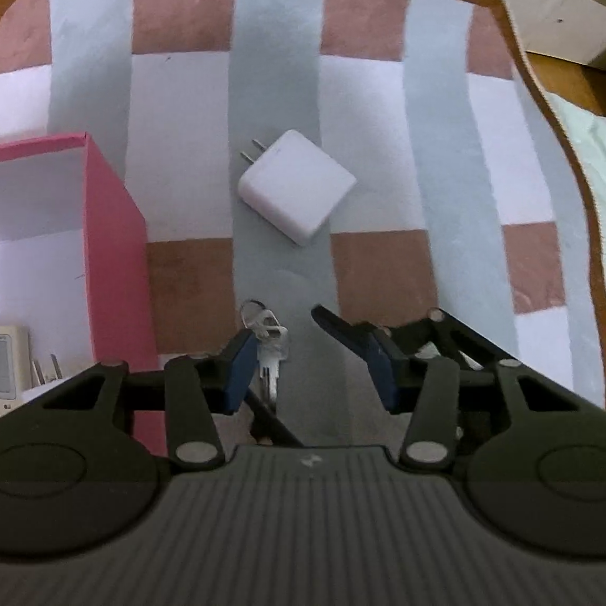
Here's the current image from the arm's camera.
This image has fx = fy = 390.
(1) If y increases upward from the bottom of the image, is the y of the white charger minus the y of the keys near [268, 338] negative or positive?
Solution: positive
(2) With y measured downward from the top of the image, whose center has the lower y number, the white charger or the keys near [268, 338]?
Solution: the white charger
